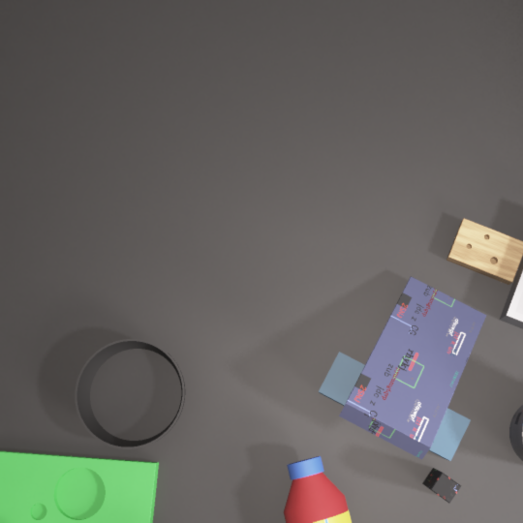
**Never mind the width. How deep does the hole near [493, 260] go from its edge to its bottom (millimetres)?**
9

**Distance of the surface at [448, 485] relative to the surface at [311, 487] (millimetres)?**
117

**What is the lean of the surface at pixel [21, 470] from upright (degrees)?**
90

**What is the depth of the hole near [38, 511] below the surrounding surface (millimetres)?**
4

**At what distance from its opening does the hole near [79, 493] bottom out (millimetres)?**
8

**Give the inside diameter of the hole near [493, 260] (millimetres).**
7

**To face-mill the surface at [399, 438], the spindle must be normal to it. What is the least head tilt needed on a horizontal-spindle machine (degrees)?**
30

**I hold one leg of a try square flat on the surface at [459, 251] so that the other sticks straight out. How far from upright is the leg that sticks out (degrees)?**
0

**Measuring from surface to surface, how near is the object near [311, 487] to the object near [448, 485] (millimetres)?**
69

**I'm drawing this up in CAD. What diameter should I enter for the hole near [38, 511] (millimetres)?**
14

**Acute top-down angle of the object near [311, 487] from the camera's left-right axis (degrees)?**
77

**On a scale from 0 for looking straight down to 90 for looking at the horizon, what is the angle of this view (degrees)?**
11

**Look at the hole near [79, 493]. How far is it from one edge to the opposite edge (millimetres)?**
45

